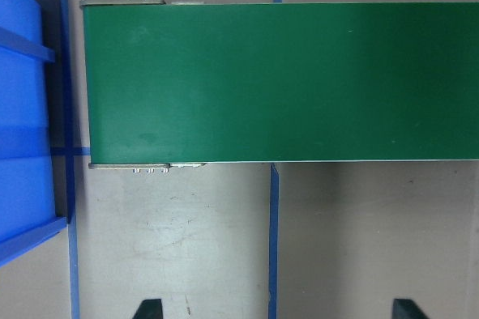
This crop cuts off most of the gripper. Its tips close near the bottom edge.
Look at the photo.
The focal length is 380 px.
Operator: Robot, how far forward along the tool axis is the blue bin at <23, 220> from your fingertips? Answer in millimetres. Return JSON.
Robot: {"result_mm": 215}
Operator: If the gripper were to line up with the blue bin at <23, 220>, would it shift left or right? Return JSON.
Robot: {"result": "left"}
